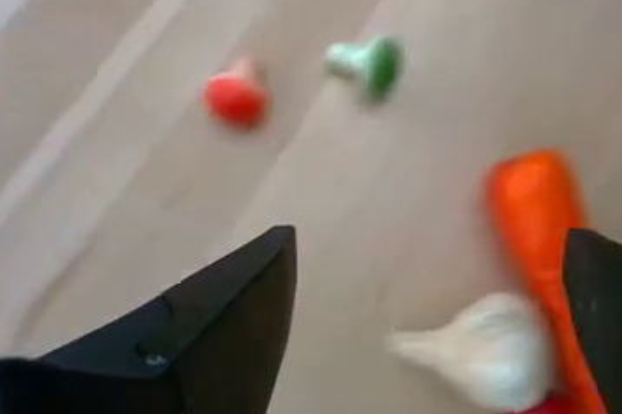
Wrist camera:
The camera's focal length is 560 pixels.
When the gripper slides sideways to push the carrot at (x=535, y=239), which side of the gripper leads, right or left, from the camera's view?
right
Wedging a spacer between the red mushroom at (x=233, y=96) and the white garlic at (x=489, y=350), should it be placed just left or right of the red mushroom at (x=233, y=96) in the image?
right
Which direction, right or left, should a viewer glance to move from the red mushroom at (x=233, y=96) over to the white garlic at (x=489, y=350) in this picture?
right
